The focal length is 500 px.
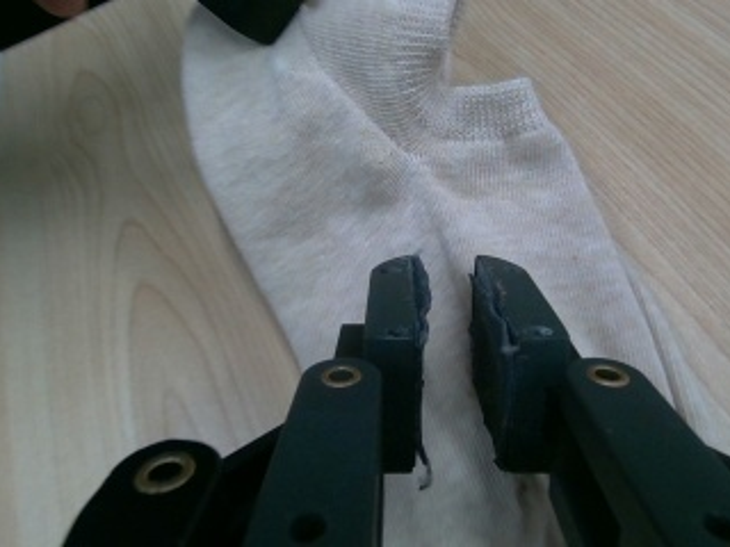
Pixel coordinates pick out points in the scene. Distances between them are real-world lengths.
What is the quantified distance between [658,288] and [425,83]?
0.083 metres

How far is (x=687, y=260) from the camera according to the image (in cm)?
12.0

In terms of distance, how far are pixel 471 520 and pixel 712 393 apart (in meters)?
0.065

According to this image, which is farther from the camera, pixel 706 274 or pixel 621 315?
pixel 706 274

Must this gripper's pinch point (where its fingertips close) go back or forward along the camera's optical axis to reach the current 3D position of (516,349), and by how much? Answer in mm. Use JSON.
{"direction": "back", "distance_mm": 41}

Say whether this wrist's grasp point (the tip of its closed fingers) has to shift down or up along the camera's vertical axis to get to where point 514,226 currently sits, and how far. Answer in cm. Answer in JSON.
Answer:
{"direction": "up", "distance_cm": 1.8}

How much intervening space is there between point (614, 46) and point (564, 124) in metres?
0.039

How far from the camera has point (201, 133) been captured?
0.169m

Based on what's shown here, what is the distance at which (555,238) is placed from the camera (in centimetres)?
11.2

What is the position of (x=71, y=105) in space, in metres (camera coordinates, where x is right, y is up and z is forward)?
(-0.122, 0.070, 0.217)

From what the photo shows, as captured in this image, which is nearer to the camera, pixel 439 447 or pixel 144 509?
pixel 144 509

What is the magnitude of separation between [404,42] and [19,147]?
171 mm

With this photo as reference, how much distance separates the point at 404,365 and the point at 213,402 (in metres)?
0.080

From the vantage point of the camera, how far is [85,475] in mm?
135

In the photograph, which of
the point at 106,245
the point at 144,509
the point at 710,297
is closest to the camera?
the point at 144,509

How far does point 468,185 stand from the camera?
131mm

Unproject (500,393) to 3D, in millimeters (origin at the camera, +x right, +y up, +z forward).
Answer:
(21, -18, 74)

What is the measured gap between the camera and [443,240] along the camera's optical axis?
0.117 meters

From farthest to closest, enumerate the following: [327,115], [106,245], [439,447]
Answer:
[106,245] > [327,115] > [439,447]

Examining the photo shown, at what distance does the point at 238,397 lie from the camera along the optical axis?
134 mm

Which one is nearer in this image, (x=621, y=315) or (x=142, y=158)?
(x=621, y=315)

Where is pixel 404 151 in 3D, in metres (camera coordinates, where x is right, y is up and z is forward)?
(0.011, 0.034, 0.139)

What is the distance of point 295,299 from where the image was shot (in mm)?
128

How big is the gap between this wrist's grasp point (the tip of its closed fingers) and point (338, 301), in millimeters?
25

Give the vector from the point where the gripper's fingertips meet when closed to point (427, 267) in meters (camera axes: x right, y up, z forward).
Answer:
(-0.003, 0.008, 0.004)

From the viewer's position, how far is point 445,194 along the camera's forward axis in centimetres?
12.7

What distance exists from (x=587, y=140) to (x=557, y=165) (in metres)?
0.027
